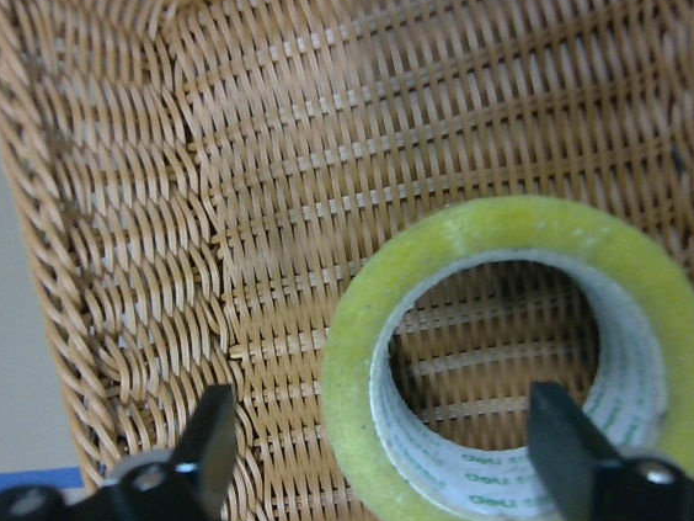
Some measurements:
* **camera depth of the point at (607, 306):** 181 mm
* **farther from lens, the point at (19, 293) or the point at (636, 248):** the point at (19, 293)
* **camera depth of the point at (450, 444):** 213 mm
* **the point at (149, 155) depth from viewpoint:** 208 mm
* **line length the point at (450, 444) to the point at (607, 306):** 76 mm
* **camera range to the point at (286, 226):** 217 mm
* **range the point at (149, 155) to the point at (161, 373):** 78 mm
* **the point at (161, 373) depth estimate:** 201 mm
